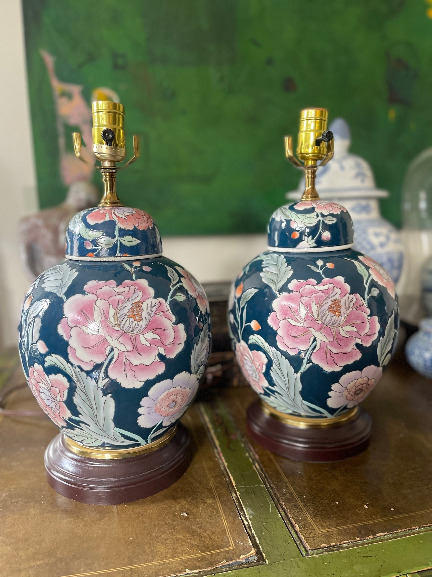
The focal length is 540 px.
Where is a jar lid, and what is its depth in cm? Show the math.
Position in the image: (112, 235)
Edge pixels: (66, 235), (159, 235)
Apparent size = 159 − 66 = 93 px
Real size ≈ 9.8 cm
Distance = focal length × real size ÷ apparent size = 540 × 9.8 ÷ 93 = 56.9 cm
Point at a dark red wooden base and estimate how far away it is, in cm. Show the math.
Position in the image: (116, 472)
Edge pixels: (47, 478), (189, 464)
Apparent size = √((189 − 47)² + (478 − 464)²) = 143 px
Real size ≈ 15.5 cm
Distance = focal length × real size ÷ apparent size = 540 × 15.5 ÷ 143 = 58.5 cm
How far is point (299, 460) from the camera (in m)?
0.64
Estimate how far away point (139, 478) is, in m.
0.58
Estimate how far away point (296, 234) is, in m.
0.62
